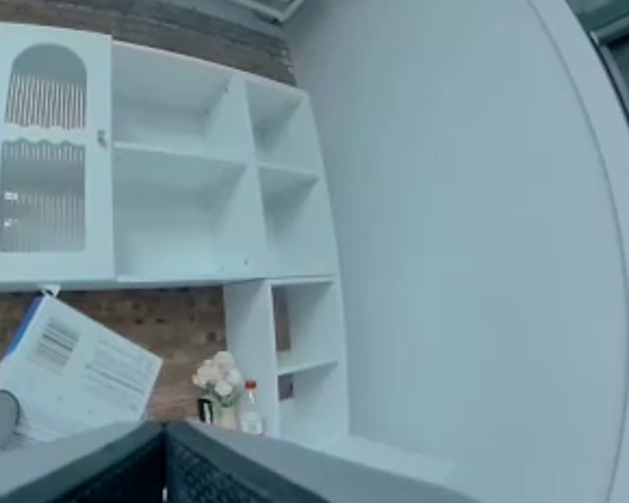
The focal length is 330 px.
At what distance from the camera does the surface at 152,100 appear? In mm, please. 933 millimetres
Which of these is closer to the viewer: the surface at 326,157 or the surface at 35,393? the surface at 35,393
What distance is the surface at 24,150 from the camera at? In mm, please. 472 millimetres
I'm trying to figure out if the surface at 428,118 or the surface at 254,50 is closer to the camera. Which? the surface at 428,118
please estimate depth for the surface at 107,200
In mm, please. 585 millimetres
Can you measure the surface at 326,157 to the surface at 428,118? In mm, please. 476 millimetres
